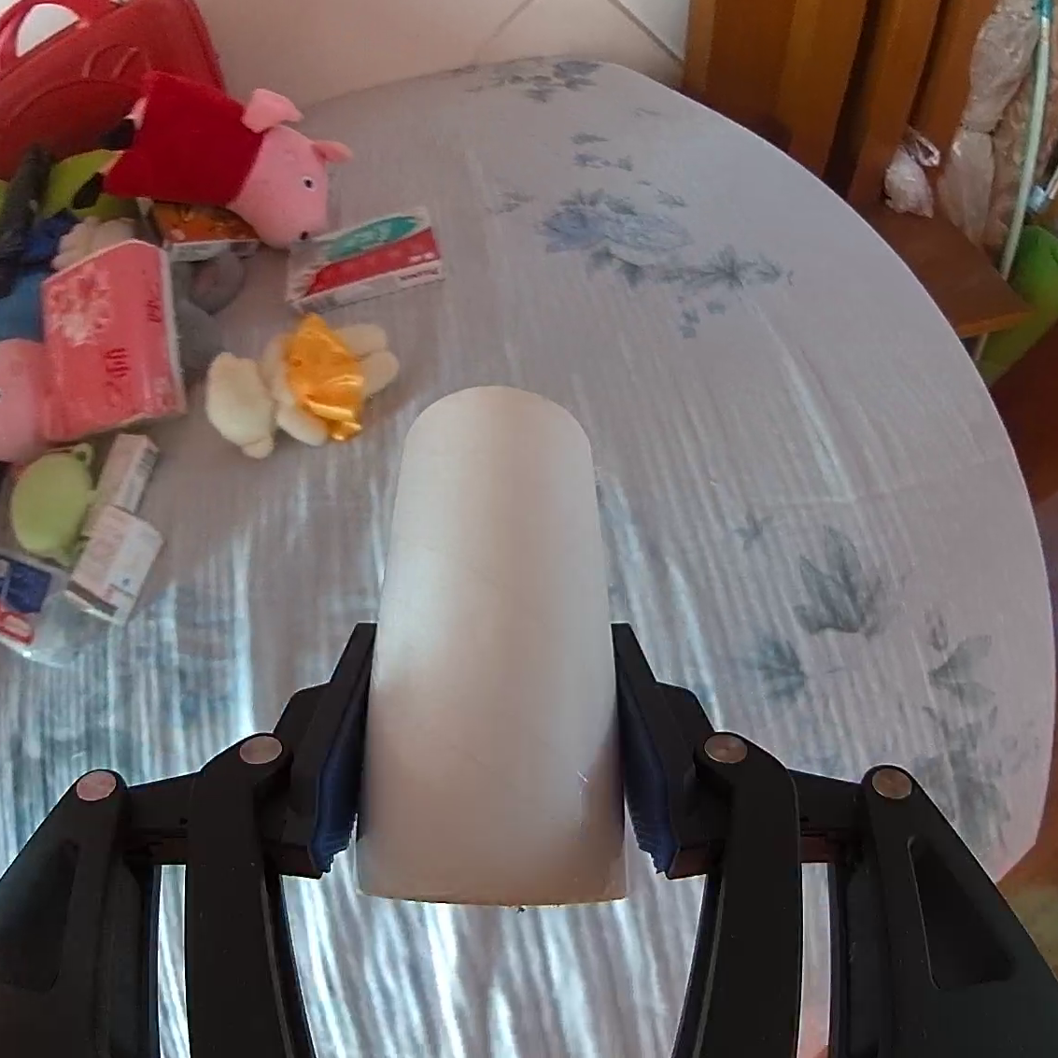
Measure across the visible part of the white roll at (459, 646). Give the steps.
Physical size ~ 4.2 cm
Edge pixels: (375, 648), (611, 643)
Size in pixels = sqrt((611 - 375)**2 + (648 - 643)**2) = 236 px
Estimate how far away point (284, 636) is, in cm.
27.1
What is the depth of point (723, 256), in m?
0.371
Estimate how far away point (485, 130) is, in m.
0.481
